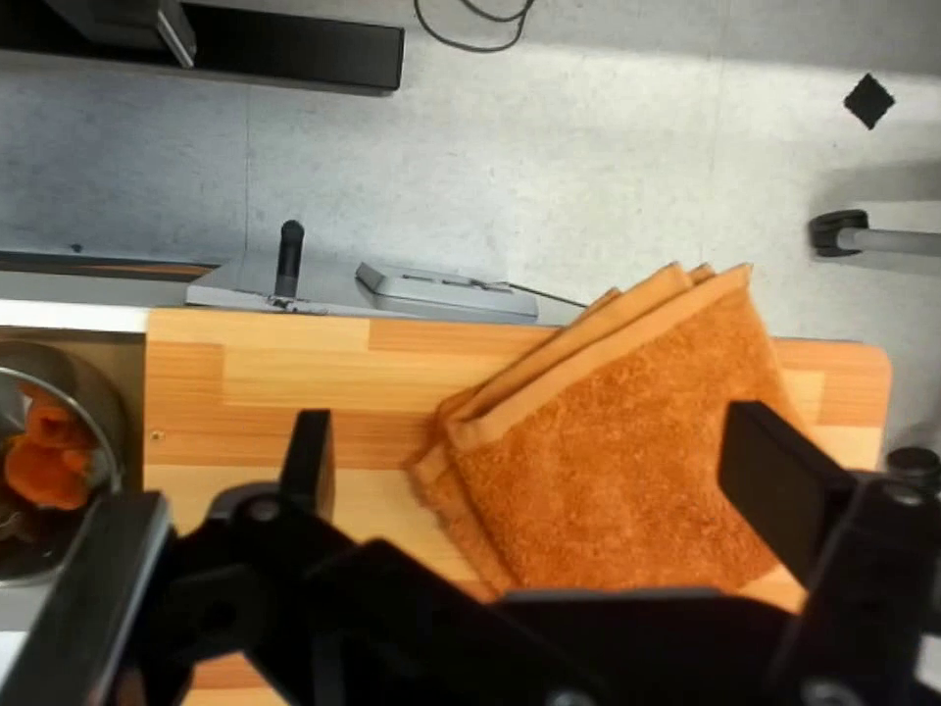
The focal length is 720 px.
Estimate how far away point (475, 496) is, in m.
0.36
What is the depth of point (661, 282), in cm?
37.0
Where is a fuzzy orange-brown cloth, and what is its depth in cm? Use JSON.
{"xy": [567, 469], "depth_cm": 36.8}
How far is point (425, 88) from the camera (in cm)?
92.0
